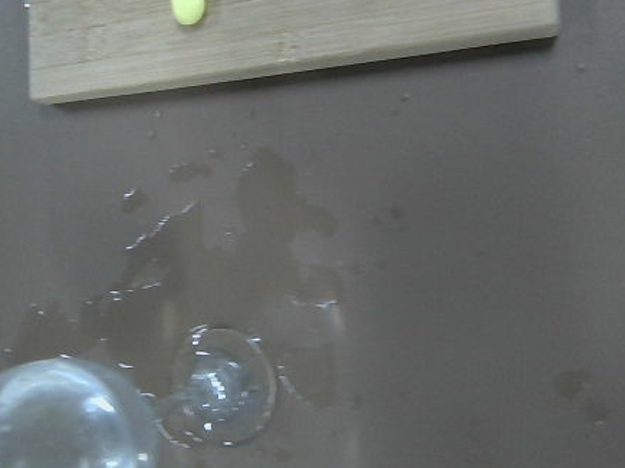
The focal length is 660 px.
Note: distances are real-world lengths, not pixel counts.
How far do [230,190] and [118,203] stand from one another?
81 millimetres

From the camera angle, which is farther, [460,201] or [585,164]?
[460,201]

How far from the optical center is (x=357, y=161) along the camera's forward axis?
1.229 feet

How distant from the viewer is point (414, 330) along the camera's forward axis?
36.2cm

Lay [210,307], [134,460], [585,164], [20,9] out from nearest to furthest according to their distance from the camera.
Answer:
[134,460]
[585,164]
[210,307]
[20,9]

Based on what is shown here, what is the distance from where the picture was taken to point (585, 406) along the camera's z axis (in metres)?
0.332

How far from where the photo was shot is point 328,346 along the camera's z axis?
1.245ft

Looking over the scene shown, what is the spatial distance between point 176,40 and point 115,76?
4.7 centimetres

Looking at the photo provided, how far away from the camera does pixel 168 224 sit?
0.417 m

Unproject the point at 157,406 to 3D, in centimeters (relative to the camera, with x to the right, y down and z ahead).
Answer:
(-9.6, 10.6, 41.8)

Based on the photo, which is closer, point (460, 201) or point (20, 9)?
point (460, 201)

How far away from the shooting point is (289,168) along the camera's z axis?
389 millimetres

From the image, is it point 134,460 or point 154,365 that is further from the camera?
point 154,365

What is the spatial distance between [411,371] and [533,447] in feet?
0.232

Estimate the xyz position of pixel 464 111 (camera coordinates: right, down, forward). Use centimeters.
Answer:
(8.2, -6.6, 35.3)

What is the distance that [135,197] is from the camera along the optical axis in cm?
42.6

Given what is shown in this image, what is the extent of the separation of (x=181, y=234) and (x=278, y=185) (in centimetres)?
7.1

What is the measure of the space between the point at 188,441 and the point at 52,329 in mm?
122

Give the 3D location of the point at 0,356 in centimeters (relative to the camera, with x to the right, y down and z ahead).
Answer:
(-21.3, 8.4, 46.2)

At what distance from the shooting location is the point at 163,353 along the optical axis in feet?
1.369

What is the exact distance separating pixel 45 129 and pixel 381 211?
24.3 centimetres

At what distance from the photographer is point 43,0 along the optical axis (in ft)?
1.424

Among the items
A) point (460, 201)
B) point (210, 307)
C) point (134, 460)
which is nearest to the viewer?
point (134, 460)
